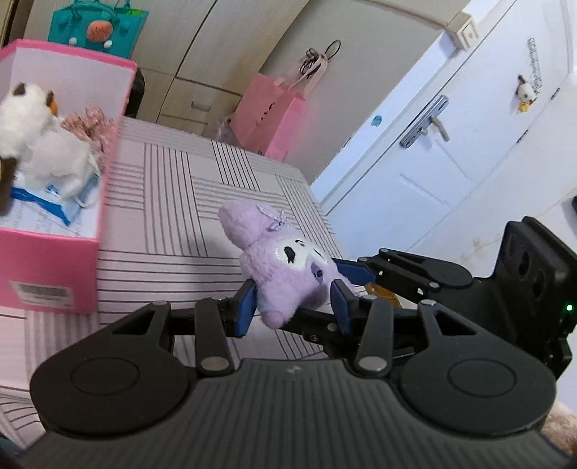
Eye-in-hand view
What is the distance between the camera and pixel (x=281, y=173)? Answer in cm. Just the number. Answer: 53.8
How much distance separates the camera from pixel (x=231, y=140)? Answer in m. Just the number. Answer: 1.121
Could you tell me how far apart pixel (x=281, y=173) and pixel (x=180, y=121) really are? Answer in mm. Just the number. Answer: 829
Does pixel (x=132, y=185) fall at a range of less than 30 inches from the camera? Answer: Yep.
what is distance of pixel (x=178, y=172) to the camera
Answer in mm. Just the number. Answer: 354
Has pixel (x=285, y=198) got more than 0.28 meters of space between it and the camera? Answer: Yep.
